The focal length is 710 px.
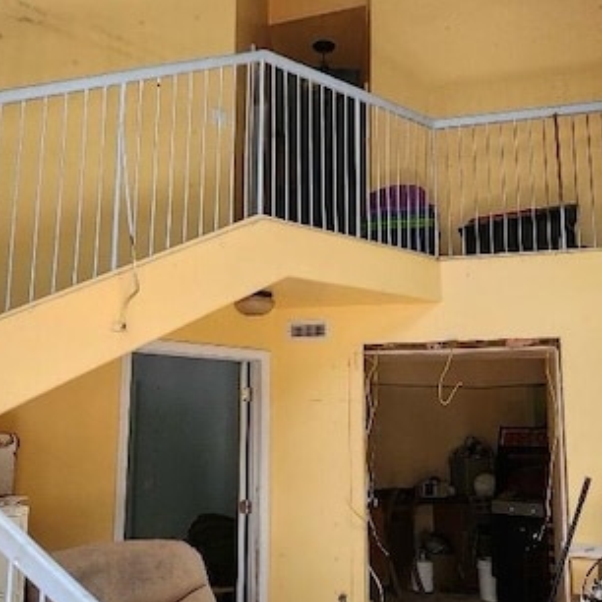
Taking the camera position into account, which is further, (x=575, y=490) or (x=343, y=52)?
(x=343, y=52)

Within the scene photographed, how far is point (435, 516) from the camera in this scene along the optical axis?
771 cm

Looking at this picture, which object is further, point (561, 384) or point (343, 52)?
point (343, 52)

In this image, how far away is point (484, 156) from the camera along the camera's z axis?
228 inches

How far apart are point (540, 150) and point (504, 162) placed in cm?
29

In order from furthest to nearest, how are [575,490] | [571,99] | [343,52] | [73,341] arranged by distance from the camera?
[343,52] → [571,99] → [575,490] → [73,341]

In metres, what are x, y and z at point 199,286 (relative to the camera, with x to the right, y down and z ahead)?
(-0.48, -0.07, 3.41)

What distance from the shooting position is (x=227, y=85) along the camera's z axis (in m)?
4.91

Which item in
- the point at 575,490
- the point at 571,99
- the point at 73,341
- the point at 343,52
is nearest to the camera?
the point at 73,341

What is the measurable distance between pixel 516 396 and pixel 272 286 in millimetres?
4689

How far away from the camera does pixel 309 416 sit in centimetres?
495

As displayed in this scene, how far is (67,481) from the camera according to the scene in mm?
4489

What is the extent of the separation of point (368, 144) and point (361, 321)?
137 cm

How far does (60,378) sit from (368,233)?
7.50ft

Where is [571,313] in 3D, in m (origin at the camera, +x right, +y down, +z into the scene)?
(1.74, 0.09, 4.53)

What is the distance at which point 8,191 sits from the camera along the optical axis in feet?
13.4

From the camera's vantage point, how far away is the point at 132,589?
359 cm

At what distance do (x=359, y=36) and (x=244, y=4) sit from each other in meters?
1.80

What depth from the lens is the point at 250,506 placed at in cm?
495

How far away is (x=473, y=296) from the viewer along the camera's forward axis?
4.72 meters

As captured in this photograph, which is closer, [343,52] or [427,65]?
[427,65]

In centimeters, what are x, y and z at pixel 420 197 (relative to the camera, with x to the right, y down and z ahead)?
(86, -73, 513)

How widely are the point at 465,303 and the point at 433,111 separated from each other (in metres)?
2.19
